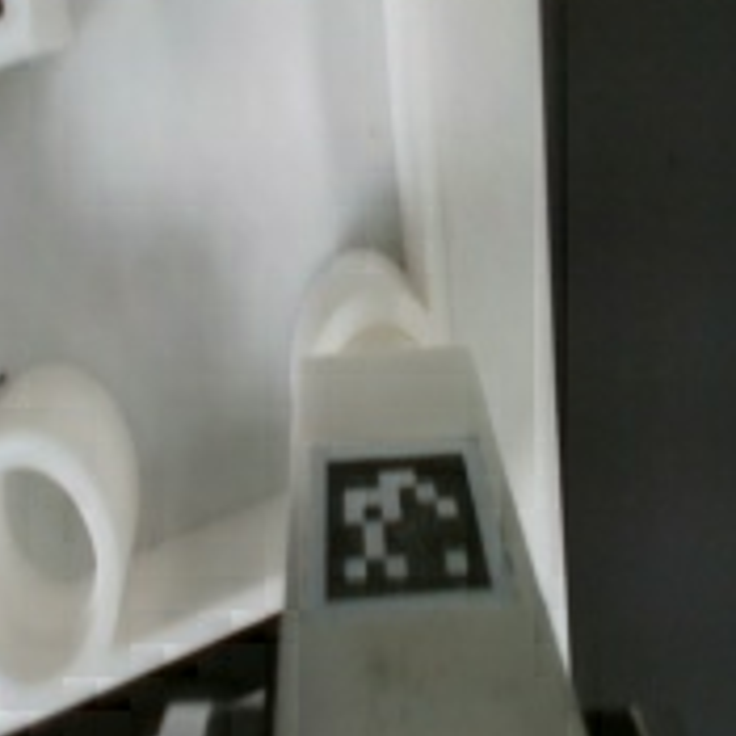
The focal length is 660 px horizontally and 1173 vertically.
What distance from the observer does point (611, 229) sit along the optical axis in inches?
6.33

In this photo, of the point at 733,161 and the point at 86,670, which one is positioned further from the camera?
the point at 733,161

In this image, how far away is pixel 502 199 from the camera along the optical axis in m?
0.124

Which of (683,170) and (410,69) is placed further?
(683,170)

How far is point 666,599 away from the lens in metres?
0.181

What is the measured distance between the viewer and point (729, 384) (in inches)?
6.85

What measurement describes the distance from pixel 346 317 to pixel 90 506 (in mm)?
56

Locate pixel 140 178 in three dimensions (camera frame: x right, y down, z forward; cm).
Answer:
(-4.6, -2.2, 13.7)

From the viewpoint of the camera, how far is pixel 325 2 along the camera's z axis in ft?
0.453

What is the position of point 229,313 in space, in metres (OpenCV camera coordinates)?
(-0.030, -0.007, 0.144)

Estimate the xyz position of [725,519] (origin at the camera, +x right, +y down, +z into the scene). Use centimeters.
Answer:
(9.7, 2.3, 18.1)

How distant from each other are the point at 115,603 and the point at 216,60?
0.065m

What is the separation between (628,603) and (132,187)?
5.44 inches

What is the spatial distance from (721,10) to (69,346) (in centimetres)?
15.3

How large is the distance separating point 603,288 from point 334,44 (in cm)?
7.4

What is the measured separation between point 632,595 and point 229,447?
110 mm

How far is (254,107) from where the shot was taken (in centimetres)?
13.9

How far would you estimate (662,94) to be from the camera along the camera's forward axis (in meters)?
0.158

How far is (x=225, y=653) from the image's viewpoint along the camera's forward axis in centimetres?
15.8

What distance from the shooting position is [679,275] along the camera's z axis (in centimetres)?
16.6

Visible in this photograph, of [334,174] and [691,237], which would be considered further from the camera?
[691,237]
